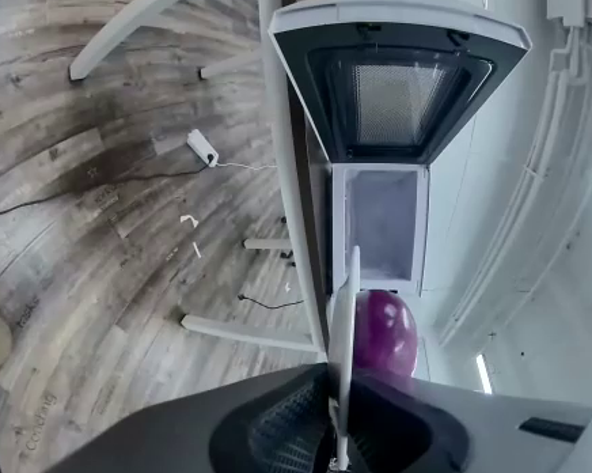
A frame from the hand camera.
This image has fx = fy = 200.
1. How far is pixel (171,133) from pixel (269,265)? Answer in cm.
131.1 cm
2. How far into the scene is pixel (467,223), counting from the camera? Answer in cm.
225.1 cm
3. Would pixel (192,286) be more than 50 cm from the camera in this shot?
yes
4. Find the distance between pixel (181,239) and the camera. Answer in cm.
97.5 cm
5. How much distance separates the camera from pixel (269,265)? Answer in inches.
75.1 in
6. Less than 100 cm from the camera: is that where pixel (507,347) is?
no
